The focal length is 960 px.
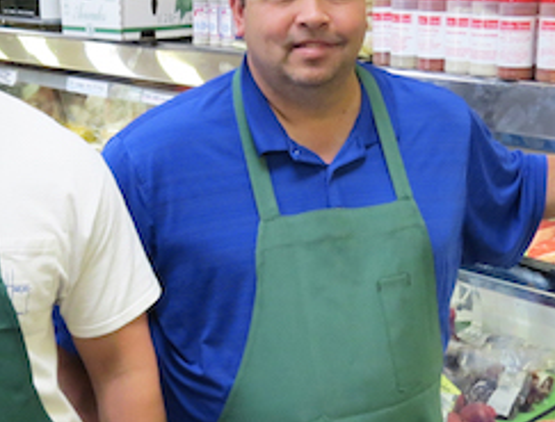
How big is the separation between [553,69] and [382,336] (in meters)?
0.72

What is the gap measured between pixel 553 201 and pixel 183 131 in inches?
29.7

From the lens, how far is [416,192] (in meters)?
1.81

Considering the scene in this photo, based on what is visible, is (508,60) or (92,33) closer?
(508,60)

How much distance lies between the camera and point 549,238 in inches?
107

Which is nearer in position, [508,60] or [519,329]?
[508,60]

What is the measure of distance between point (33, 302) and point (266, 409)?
46 cm

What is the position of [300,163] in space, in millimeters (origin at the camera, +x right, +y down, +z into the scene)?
(41, -88, 1773)

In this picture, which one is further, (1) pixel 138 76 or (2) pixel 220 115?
(1) pixel 138 76

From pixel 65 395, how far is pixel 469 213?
863mm

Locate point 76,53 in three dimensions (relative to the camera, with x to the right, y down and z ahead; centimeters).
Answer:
(-71, -56, 335)

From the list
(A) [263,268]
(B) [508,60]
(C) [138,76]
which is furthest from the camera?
(C) [138,76]

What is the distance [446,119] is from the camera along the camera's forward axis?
1.87m

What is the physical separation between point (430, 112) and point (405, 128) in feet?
0.22

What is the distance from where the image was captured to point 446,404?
283cm

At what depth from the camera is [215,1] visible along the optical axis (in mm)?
3000

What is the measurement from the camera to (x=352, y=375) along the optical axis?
172 cm

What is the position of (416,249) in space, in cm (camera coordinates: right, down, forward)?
(25, 7, 177)

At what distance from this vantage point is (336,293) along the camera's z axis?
5.65 ft

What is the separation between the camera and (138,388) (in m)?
1.68

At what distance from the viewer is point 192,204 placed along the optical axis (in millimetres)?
1745

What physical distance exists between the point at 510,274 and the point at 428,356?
77 cm

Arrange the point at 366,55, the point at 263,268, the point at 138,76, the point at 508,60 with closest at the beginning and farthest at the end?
the point at 263,268
the point at 508,60
the point at 366,55
the point at 138,76
